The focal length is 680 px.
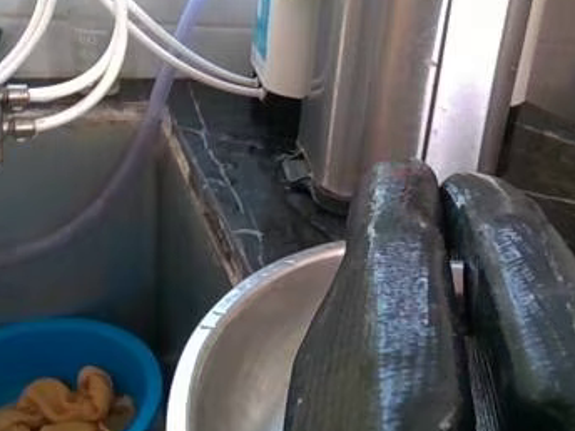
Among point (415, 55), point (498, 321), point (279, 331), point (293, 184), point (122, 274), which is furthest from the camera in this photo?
point (122, 274)

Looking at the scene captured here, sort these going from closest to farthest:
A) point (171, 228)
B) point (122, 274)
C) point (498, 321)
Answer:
point (498, 321) < point (171, 228) < point (122, 274)

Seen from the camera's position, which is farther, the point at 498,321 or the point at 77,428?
the point at 77,428

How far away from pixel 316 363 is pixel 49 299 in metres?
0.511

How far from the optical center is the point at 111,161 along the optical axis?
497 mm

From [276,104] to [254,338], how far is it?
0.287 meters

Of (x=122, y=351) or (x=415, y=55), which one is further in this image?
(x=122, y=351)

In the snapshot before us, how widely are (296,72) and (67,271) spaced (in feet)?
0.785

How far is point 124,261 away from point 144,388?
9.7cm

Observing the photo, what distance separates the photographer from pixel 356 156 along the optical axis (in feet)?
1.139

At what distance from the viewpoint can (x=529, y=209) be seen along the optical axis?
81mm

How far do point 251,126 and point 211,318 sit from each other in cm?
27.8

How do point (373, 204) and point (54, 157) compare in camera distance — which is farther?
point (54, 157)

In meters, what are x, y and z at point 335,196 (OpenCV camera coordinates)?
(0.025, -0.011, 0.358)

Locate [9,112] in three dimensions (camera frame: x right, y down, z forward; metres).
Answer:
(-0.133, -0.050, 0.334)

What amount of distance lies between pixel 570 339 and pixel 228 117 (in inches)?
16.82

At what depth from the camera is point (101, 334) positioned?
52.9cm

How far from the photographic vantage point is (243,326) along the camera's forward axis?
0.205 metres

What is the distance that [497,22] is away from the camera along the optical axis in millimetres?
316

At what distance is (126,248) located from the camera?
0.531 m

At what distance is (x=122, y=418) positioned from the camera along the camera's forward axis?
504 millimetres

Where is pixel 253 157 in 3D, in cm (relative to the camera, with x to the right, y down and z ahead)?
(-2.1, -3.7, 41.8)

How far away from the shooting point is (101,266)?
1.751 feet
